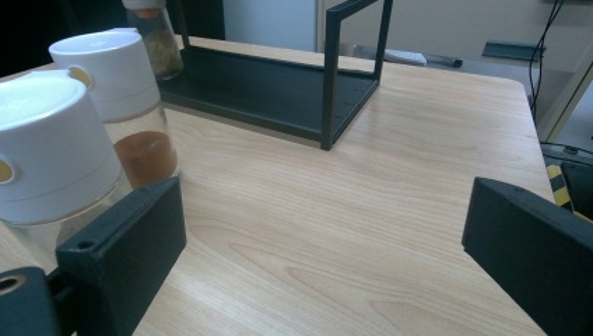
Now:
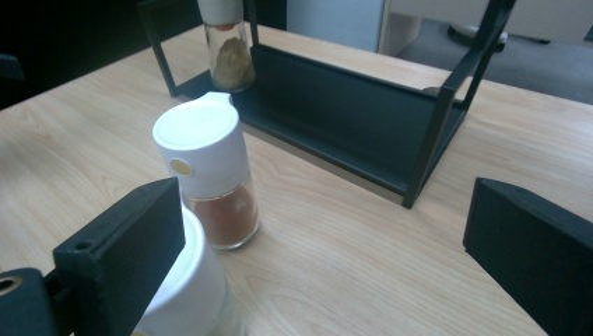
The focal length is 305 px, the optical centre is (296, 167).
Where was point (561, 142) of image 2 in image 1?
[457, 98]
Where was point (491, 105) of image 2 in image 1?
[400, 78]
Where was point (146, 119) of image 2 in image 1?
hidden
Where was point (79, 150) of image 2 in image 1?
out of view
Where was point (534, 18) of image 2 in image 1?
[440, 36]
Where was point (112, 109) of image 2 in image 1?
hidden
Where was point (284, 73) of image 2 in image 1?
[212, 65]
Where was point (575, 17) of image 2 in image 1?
[470, 34]
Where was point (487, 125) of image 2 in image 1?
[396, 91]
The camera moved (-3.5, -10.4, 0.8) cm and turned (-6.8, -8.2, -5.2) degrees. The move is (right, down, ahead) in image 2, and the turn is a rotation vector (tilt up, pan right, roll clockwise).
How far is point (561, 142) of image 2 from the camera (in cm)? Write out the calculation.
In image 1: (457, 98)
Lens distortion: small
Corrected for the turn = (457, 98) rotated by (6.8, 8.2, 5.2) degrees = (533, 69)
Disparity in y = 69 - 142 = -73 px
Pixels from centre = 69 - 167 = -98 px
Depth = (focal length * move down - pixels from centre * move ahead) / disparity = (305 * (-10.4) - (-98) * 0.8) / (-73) = (-3172 - (-78.4)) / (-73) = -3093.6 / (-73) = 42.4 cm
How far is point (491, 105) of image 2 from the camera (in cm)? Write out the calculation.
In image 1: (400, 78)
Lens distortion: small
Corrected for the turn = (400, 78) rotated by (6.8, 8.2, 5.2) degrees = (468, 43)
Disparity in y = 43 - 105 = -62 px
Pixels from centre = 43 - 167 = -124 px
Depth = (focal length * move down - pixels from centre * move ahead) / disparity = (305 * (-10.4) - (-124) * 0.8) / (-62) = (-3172 - (-99.2)) / (-62) = -3072.8 / (-62) = 49.6 cm
